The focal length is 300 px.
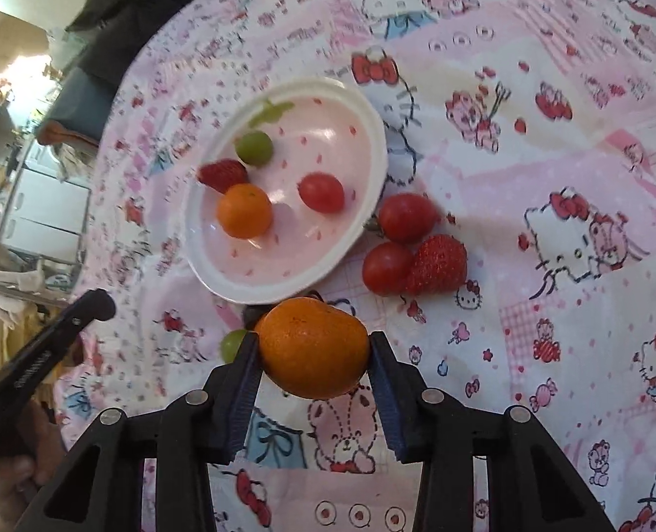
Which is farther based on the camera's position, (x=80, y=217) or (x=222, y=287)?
(x=80, y=217)

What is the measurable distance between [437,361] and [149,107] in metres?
0.522

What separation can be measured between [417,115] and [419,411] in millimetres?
192

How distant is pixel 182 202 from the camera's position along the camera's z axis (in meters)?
0.298

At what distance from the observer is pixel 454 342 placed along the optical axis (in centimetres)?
15.1

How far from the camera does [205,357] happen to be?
9.44 inches

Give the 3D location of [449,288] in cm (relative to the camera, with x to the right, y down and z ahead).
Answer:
(6.5, 1.2, 15.1)

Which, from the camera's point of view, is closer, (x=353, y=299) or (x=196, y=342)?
(x=353, y=299)

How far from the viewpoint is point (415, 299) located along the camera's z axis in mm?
173

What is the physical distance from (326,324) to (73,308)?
0.194m

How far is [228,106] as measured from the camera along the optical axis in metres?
0.293

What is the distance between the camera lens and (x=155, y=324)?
0.268 m

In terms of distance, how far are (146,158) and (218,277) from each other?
256 mm

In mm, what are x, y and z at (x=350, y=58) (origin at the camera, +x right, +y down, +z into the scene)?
(21, -177, 214)

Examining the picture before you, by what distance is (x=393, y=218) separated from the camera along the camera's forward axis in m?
0.166

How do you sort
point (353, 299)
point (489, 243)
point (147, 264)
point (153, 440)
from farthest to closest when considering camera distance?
point (147, 264) → point (353, 299) → point (489, 243) → point (153, 440)

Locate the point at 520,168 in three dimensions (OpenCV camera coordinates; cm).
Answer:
(11.6, -5.8, 14.7)

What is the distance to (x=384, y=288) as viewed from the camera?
0.162 metres

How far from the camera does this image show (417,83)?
0.187 meters

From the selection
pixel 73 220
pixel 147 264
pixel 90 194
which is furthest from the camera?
pixel 73 220

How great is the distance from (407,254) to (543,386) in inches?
4.07

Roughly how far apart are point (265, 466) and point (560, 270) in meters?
0.214

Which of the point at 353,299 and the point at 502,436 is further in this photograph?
the point at 353,299
